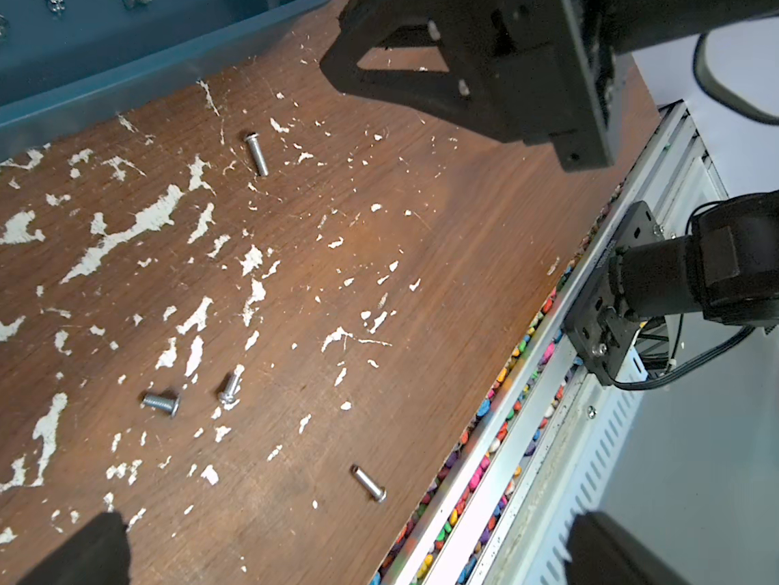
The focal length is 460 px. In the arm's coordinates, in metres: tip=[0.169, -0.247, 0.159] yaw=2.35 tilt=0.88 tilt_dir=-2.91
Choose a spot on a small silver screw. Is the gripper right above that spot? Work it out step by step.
Small silver screw: pixel (376, 490)
Where the gripper would land: (178, 460)
Error right in the image ≈ 0.112 m
Error up in the image ≈ -0.022 m
Image right, in the arm's axes = (cos(yaw), sin(yaw)) = (cos(2.35), sin(2.35)) = (-0.703, 0.711)
Image up, in the arm's axes = (-sin(yaw), cos(yaw)) = (-0.711, -0.703)
Move = error right * image right + error up * image up = 0.112 * (-0.703, 0.711) + (-0.022) * (-0.711, -0.703) = (-0.063, 0.095) m
New position = tip + move = (0.169, -0.247) + (-0.063, 0.095) = (0.106, -0.152) m
Length of the move = sqrt((-0.063)^2 + 0.095^2) = 0.114 m
Lined up (within 0.02 m)? 0.114 >= 0.02, so no
